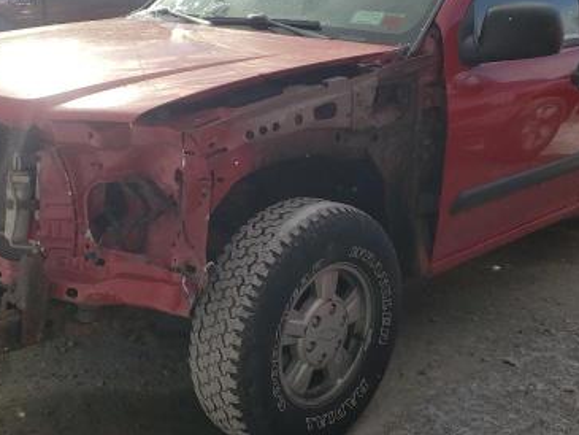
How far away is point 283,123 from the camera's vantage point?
252 centimetres

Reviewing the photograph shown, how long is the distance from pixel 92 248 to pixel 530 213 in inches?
83.5

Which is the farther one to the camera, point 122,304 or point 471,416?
point 471,416

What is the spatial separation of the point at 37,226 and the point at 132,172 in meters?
0.34

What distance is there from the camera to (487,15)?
10.00 feet

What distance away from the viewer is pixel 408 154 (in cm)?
300

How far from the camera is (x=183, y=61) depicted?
276 cm

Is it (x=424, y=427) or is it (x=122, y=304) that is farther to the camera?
(x=424, y=427)

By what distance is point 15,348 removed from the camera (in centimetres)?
251

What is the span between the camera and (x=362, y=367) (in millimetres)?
2876

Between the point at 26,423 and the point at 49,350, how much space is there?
22.3 inches

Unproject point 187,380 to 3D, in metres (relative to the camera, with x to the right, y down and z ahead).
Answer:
(-0.38, 0.61, 3.28)

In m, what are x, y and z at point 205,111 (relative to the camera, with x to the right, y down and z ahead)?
(-0.23, -0.30, 2.39)

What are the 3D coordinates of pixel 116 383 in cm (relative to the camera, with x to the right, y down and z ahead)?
(-65, 62, 324)

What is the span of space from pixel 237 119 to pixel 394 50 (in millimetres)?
810

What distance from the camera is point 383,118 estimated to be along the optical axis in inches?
113

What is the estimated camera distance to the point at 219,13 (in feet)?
11.9

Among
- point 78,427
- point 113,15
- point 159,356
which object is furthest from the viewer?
point 113,15

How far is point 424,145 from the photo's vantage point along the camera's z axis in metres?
3.04

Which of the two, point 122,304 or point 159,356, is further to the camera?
point 159,356

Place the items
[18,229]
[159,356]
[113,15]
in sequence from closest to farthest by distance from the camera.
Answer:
[18,229]
[159,356]
[113,15]

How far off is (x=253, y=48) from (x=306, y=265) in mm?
867

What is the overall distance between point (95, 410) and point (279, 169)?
42.6 inches
